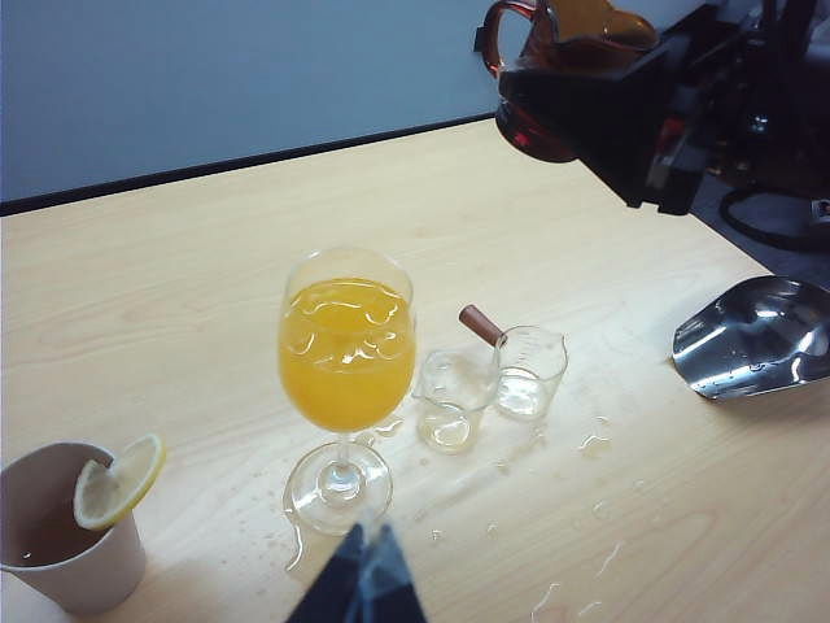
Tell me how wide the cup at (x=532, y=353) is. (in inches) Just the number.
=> 2.3
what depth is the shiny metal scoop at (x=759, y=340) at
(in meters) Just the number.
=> 0.571
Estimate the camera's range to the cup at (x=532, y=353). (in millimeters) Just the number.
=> 553
